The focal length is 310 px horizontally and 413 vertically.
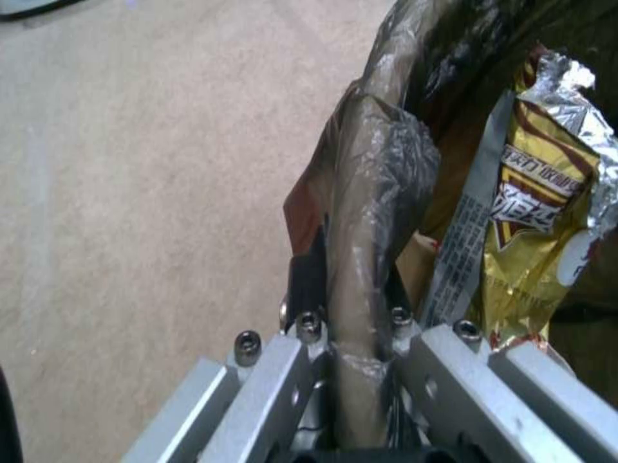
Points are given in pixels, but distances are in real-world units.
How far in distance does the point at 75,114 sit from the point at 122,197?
303mm

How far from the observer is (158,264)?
0.555m

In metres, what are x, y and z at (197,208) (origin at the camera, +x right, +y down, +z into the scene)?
(-0.213, -0.038, 0.614)

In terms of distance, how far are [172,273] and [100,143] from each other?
371 millimetres

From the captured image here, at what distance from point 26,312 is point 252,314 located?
38.5 cm

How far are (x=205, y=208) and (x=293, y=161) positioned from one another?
0.194 meters

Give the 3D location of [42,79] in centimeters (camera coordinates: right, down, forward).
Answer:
(-74.1, -32.5, 87.3)

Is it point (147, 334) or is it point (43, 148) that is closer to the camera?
point (147, 334)

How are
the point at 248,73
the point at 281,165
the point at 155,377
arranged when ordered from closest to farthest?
the point at 155,377 < the point at 281,165 < the point at 248,73

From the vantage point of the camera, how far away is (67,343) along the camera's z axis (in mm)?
493

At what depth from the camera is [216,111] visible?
755mm

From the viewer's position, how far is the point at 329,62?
0.835 m

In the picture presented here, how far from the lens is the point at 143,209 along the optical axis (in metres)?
0.619

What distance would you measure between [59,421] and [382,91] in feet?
1.795

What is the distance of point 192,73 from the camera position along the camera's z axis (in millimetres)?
842

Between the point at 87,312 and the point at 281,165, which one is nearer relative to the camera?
the point at 87,312

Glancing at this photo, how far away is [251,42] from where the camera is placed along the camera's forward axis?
90.4cm

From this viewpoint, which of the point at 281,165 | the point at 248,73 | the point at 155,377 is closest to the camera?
the point at 155,377

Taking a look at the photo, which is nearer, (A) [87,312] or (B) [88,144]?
(A) [87,312]

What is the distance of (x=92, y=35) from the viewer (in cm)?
98.5

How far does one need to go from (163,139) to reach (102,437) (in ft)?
1.562

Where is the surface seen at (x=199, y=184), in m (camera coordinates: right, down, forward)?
(-0.220, -0.076, 0.644)

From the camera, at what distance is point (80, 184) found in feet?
2.173
